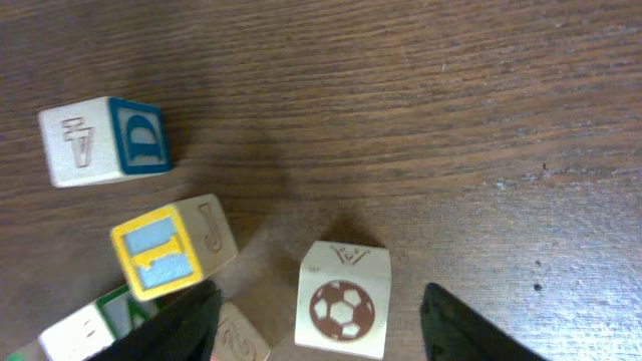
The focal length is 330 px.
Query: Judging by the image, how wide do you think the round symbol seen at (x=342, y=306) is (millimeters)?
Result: Around 22 mm
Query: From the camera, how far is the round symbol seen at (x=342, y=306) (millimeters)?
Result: Around 110 mm
